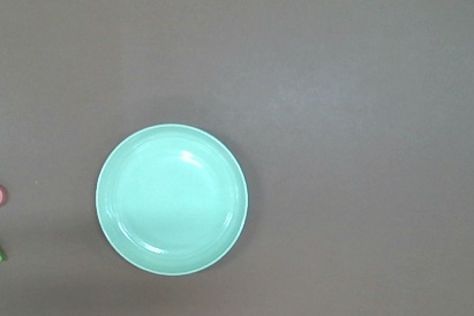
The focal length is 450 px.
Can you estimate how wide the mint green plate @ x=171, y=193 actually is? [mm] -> Something like 198 millimetres.
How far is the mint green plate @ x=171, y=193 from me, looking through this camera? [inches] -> Estimated at 23.7 inches.
